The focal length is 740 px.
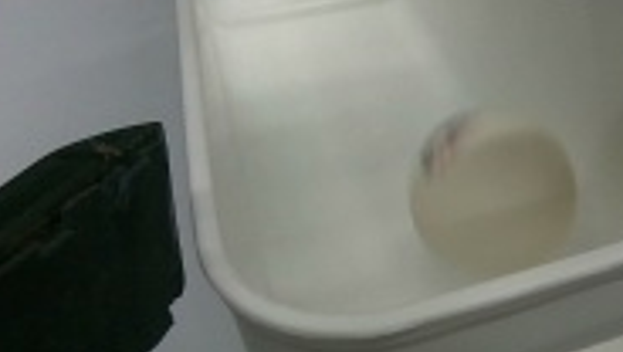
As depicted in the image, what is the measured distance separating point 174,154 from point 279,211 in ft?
0.179

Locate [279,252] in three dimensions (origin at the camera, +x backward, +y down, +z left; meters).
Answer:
(-0.231, 0.023, 0.009)

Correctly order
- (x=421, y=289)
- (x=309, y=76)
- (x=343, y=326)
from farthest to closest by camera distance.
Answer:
(x=309, y=76) > (x=421, y=289) > (x=343, y=326)

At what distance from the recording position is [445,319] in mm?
93

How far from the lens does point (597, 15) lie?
0.165 meters

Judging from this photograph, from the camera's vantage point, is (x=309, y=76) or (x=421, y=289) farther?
(x=309, y=76)

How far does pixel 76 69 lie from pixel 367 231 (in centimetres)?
15.9

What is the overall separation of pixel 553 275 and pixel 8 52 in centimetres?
30.4

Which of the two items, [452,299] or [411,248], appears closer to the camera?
[452,299]

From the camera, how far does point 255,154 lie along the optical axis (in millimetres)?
267

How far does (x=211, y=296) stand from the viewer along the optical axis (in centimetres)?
23.1

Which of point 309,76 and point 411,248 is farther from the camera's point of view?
point 309,76

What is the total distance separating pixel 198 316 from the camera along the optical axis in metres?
0.226

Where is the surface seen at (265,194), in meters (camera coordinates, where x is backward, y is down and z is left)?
(-0.251, 0.006, 0.014)

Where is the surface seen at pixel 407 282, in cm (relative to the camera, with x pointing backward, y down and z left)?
(-21.7, 3.1, -2.9)

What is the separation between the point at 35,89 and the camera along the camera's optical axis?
0.320 m

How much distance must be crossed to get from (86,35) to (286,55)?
0.095 meters

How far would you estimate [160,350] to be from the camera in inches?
8.61

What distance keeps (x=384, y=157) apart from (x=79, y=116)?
4.75 inches

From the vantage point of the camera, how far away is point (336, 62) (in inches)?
12.01

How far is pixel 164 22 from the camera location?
34.9cm

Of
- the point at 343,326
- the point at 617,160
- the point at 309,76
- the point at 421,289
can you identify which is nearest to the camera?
the point at 343,326

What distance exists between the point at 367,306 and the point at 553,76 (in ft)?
0.275
